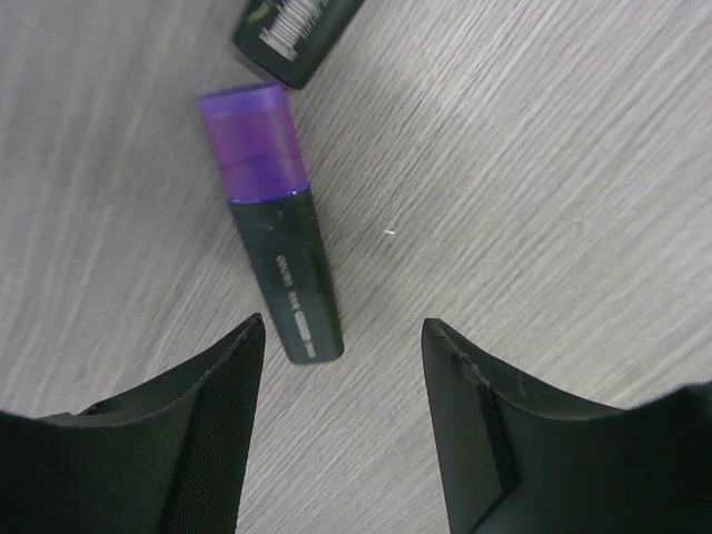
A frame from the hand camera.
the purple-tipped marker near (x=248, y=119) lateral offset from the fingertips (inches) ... left: 1.1
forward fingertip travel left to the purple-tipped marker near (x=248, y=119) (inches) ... 1.2
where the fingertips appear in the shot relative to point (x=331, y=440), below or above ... above
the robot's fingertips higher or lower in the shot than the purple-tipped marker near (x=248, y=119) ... lower
